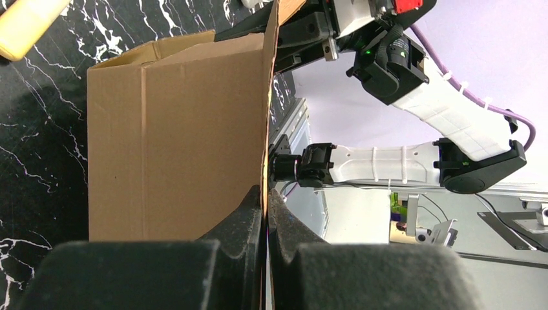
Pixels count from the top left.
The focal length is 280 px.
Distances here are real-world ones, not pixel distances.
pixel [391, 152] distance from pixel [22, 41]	21 in.
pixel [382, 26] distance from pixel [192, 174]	11 in.
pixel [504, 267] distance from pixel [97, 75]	141 in.
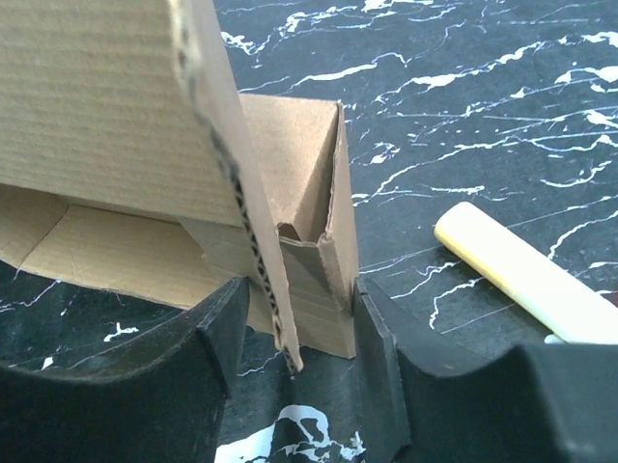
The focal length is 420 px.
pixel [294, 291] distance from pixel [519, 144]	7 in.
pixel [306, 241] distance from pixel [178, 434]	2 in.
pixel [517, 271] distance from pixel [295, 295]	4 in.
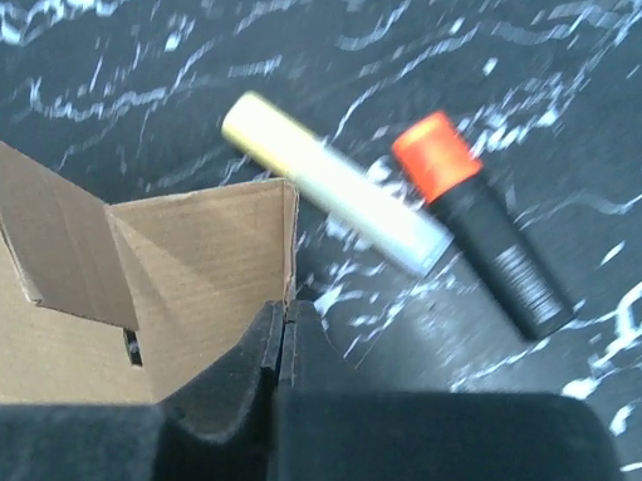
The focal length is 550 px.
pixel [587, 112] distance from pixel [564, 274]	3 in.
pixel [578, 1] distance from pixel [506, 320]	6 in.
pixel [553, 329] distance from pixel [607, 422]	2 in.
